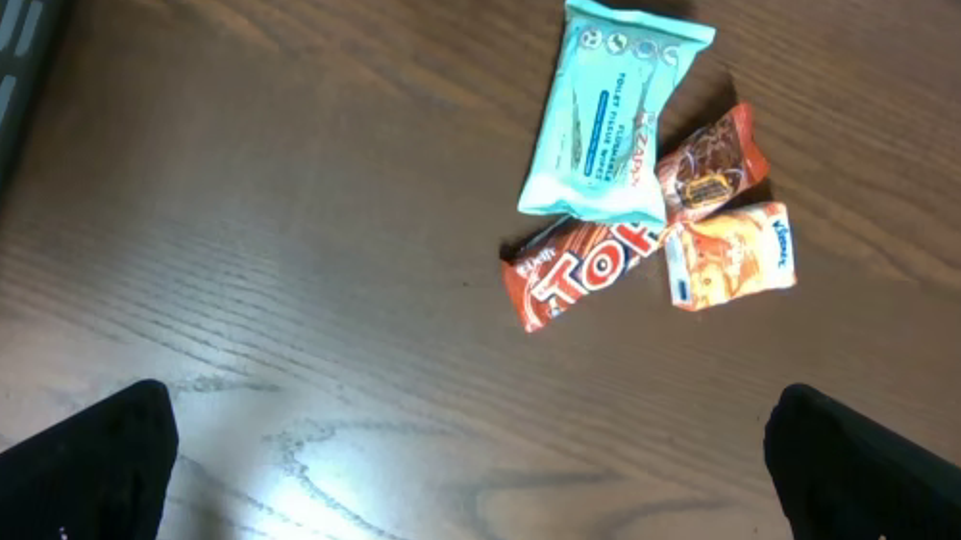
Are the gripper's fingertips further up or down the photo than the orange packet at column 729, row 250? Down
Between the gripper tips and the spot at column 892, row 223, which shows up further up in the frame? The spot at column 892, row 223
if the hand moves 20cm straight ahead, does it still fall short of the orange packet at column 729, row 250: Yep
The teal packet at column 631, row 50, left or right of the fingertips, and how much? Right: 9.1cm
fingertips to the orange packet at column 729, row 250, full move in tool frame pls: Right: 15.6cm, then down: 12.0cm, then forward: 24.9cm
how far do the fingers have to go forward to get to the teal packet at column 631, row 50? 27.6cm
